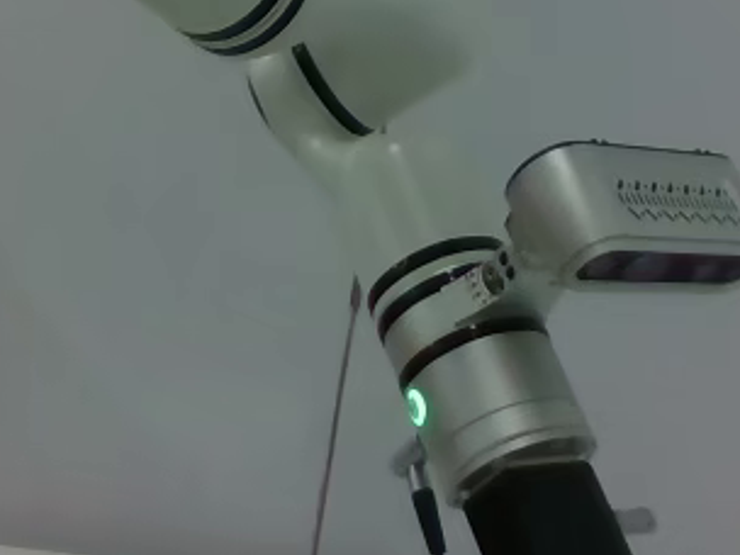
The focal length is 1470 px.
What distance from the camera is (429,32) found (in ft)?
1.824

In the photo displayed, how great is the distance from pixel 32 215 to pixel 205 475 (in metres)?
0.171

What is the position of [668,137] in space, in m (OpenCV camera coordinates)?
(0.160, -0.075, 0.799)

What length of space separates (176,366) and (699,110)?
0.313 m

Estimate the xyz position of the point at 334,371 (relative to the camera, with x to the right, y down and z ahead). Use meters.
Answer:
(-0.019, 0.051, 0.803)

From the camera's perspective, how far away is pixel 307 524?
0.817 m

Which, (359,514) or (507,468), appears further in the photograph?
(359,514)

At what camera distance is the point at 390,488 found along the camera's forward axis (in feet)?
2.686

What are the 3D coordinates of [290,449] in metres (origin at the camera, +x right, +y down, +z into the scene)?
(-0.043, 0.094, 0.809)

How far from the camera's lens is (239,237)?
2.578 ft

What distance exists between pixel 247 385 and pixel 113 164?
140 mm

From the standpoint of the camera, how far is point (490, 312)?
0.517 m

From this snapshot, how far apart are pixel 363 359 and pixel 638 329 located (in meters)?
0.152

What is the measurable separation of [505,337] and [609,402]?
0.323m

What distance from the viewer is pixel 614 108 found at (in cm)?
79.3

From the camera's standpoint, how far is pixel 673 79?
2.603 ft

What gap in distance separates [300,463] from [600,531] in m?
0.348

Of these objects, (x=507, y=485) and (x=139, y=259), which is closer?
(x=507, y=485)

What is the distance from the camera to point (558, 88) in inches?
31.06

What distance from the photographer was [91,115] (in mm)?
767

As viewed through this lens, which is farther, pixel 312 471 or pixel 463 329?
pixel 312 471
